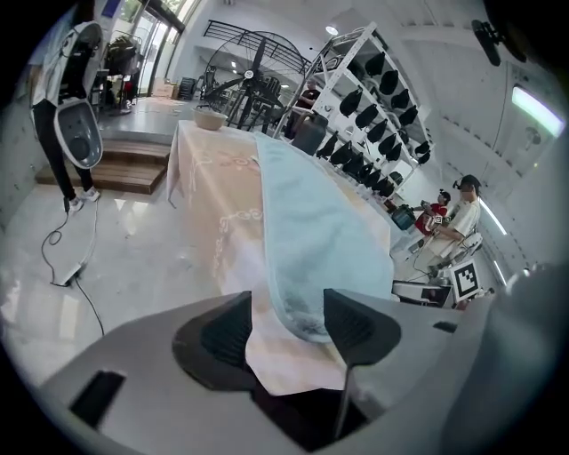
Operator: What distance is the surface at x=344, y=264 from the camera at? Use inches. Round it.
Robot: 7 inches
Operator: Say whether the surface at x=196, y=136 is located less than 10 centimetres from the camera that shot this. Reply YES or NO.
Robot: NO
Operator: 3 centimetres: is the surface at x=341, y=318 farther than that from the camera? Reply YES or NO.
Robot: YES
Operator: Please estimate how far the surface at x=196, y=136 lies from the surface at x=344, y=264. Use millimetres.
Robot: 428 millimetres
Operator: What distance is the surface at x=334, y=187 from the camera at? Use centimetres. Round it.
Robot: 43 centimetres
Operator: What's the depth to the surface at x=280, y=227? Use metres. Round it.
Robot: 0.17 metres
